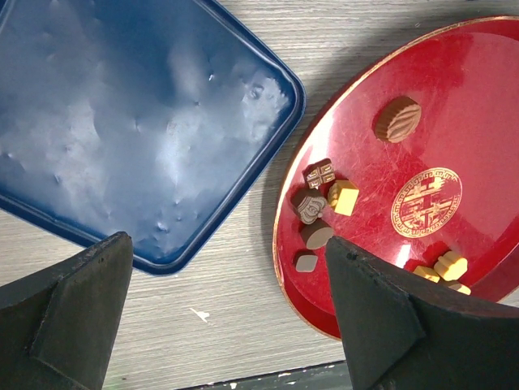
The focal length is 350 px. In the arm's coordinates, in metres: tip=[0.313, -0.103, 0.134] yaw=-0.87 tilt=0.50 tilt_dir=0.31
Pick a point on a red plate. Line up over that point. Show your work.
Red plate: pixel (485, 72)
Spot straight below the gripper: (196, 157)
Gap right in the image ≈ 0.225 m
Gap up in the image ≈ 0.057 m
Image right, in the arm's axes = (cos(yaw), sin(yaw)) = (cos(-0.87), sin(-0.87)) = (0.645, -0.764)
Image up, in the arm's axes = (-sin(yaw), cos(yaw)) = (0.764, 0.645)
Move = gap right × image right + gap up × image up = 0.225 × (0.645, -0.764) + 0.057 × (0.764, 0.645) = (0.189, -0.135) m
Goal = tip + move = (0.313, -0.103) + (0.189, -0.135) = (0.502, -0.238) m
Length of the move = √(0.189² + (-0.135)²) = 0.232 m
Lined up to begin with (within 0.02 m)? 0.232 ≥ 0.02, so no
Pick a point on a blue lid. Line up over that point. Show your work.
Blue lid: pixel (122, 113)
Spot straight below the gripper: (196, 157)
Gap right in the image ≈ -0.048 m
Gap up in the image ≈ 0.034 m
Image right, in the arm's axes = (cos(yaw), sin(yaw)) = (cos(-0.87), sin(-0.87)) = (0.645, -0.764)
Image up, in the arm's axes = (-sin(yaw), cos(yaw)) = (0.764, 0.645)
Move = gap right × image right + gap up × image up = -0.048 × (0.645, -0.764) + 0.034 × (0.764, 0.645) = (-0.005, 0.059) m
Goal = tip + move = (0.313, -0.103) + (-0.005, 0.059) = (0.308, -0.044) m
Length of the move = √((-0.005)² + 0.059²) = 0.059 m
Lined up to begin with (within 0.02 m)? 0.059 ≥ 0.02, so no
